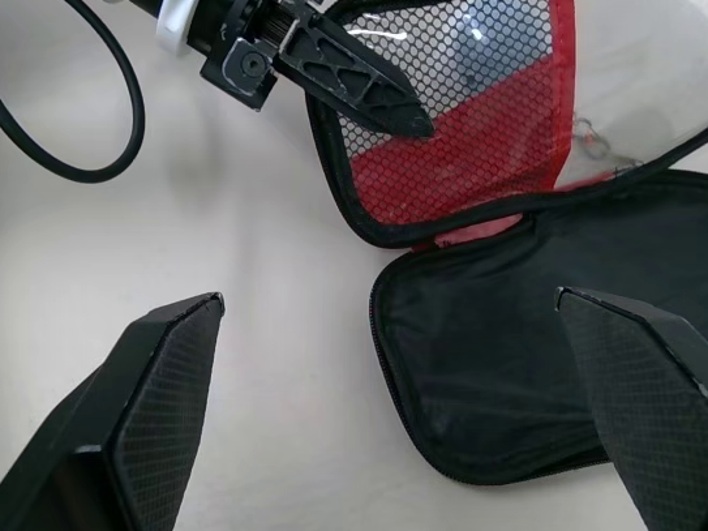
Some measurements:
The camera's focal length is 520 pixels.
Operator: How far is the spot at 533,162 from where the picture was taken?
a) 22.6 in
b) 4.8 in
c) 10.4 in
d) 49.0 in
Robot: c
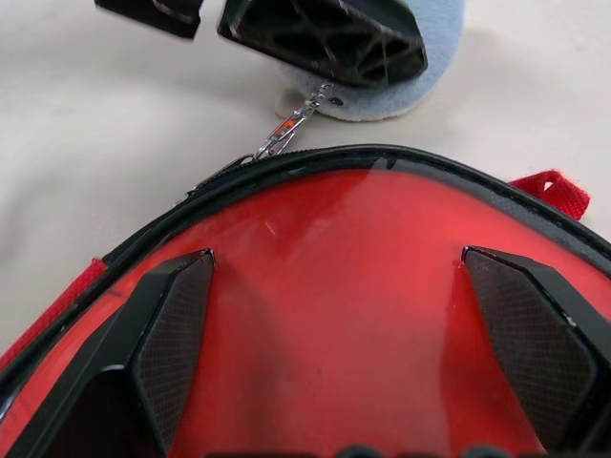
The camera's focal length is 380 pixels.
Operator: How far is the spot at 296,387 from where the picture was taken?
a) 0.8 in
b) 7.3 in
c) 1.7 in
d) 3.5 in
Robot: d
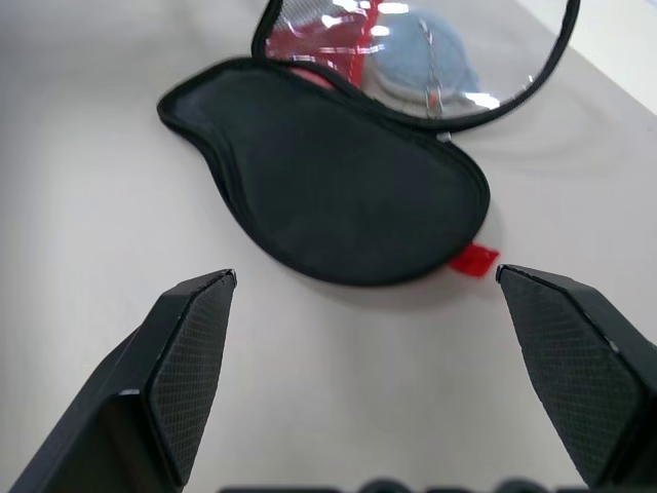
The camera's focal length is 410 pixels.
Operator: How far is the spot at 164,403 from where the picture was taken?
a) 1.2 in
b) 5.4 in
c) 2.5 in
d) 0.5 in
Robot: c
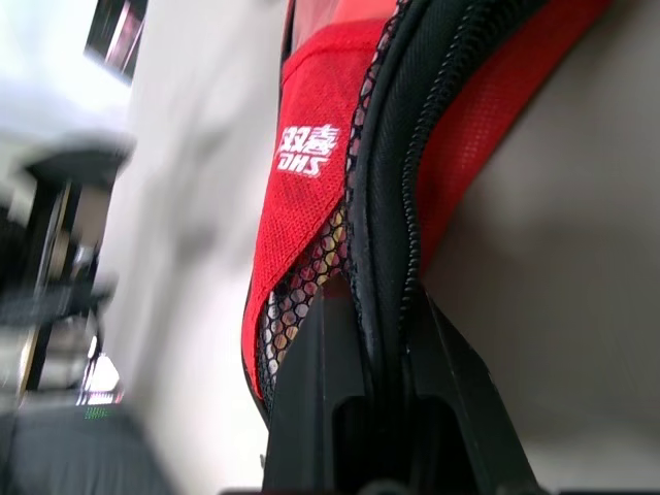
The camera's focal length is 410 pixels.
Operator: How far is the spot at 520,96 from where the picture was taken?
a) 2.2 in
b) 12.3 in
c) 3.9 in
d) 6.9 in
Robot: c
